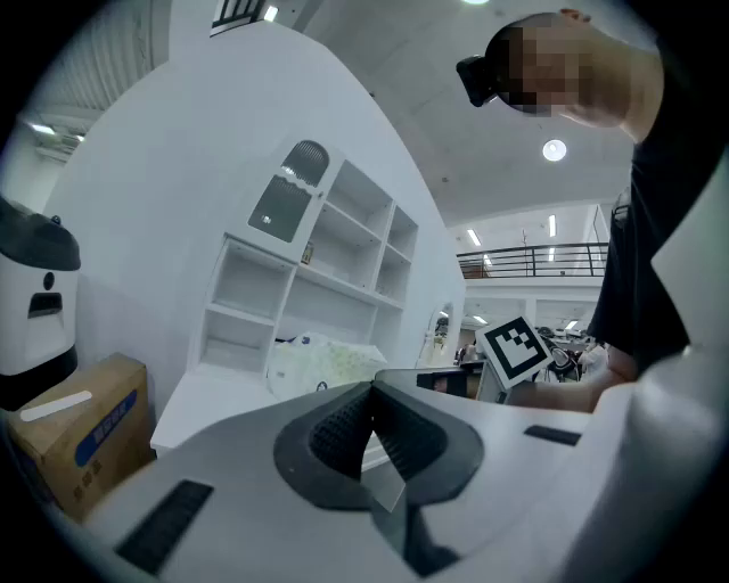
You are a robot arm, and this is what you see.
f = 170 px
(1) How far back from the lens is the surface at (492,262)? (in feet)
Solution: 14.6 feet.
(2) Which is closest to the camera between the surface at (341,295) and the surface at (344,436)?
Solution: The surface at (344,436).
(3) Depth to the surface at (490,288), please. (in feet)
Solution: 12.6 feet.
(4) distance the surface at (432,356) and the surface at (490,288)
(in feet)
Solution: 10.9 feet.
